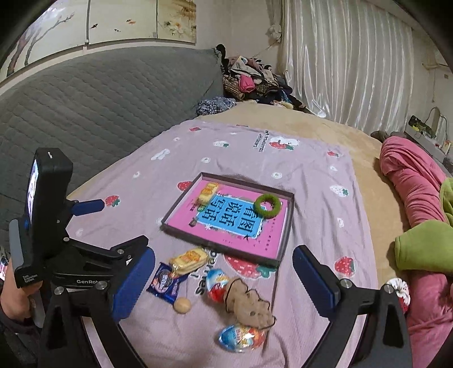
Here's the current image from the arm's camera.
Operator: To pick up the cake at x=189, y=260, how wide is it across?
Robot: Looks like 42 mm.
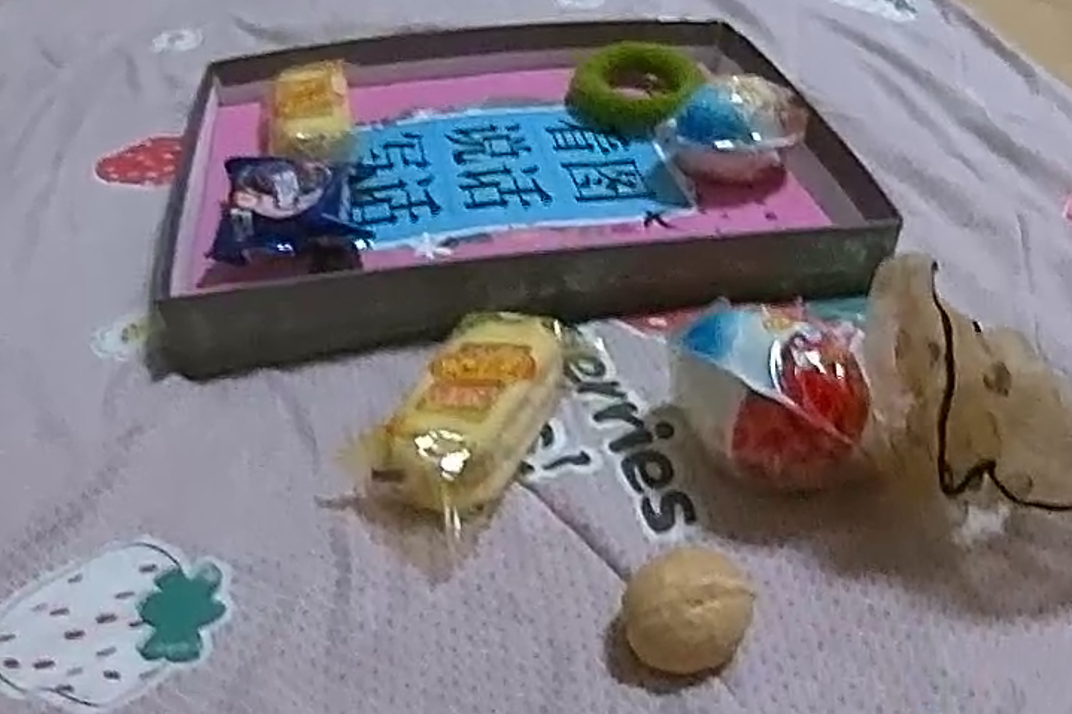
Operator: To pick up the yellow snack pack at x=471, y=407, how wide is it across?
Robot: Looks like 45 mm.
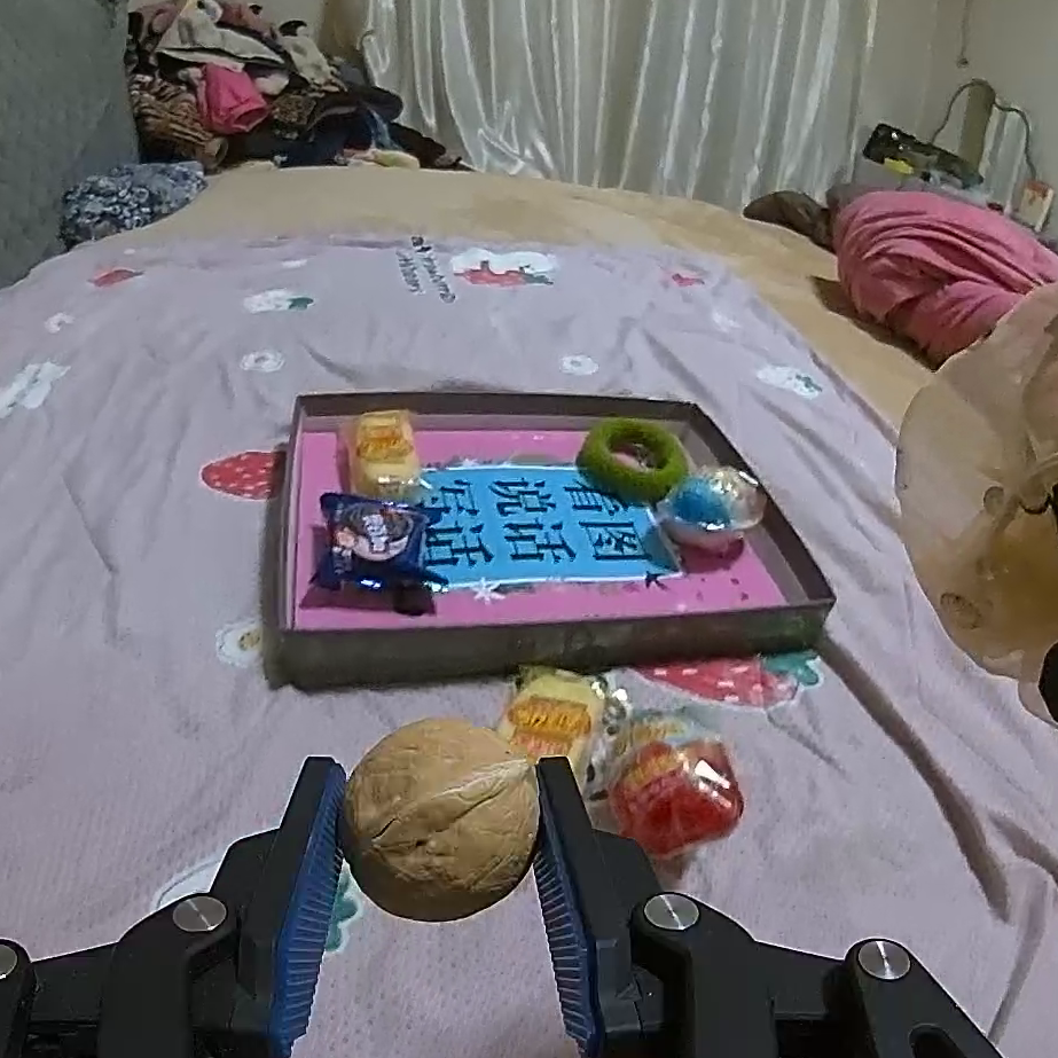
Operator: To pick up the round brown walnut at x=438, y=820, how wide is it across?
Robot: Looks like 29 mm.
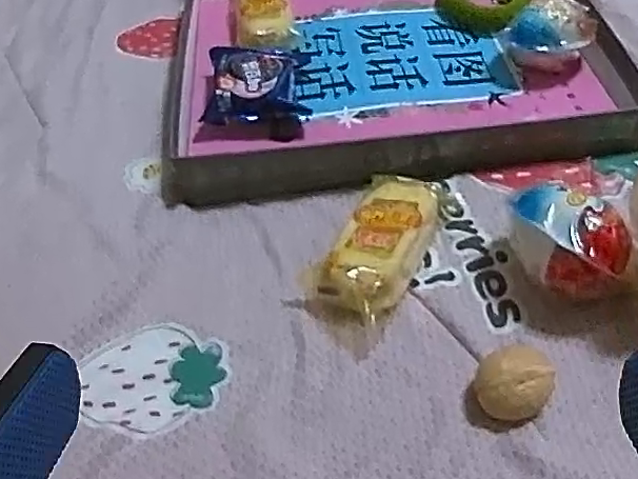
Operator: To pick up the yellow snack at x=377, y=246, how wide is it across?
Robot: Looks like 42 mm.
